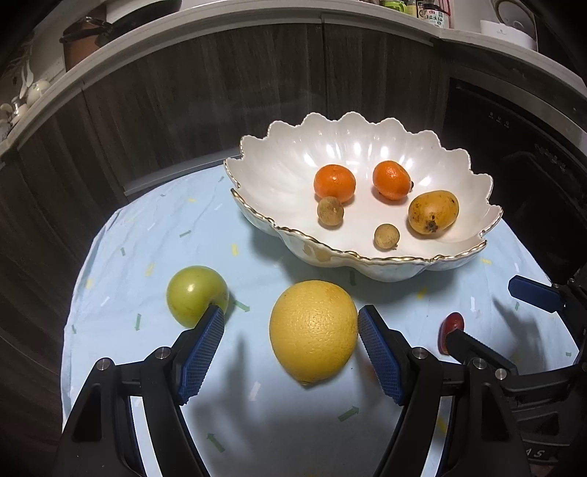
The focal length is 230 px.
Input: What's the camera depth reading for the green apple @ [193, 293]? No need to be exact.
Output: 139 mm
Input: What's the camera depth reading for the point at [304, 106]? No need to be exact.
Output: 477 mm
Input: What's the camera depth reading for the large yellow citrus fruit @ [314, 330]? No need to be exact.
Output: 113 mm
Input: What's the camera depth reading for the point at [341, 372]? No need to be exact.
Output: 135 mm
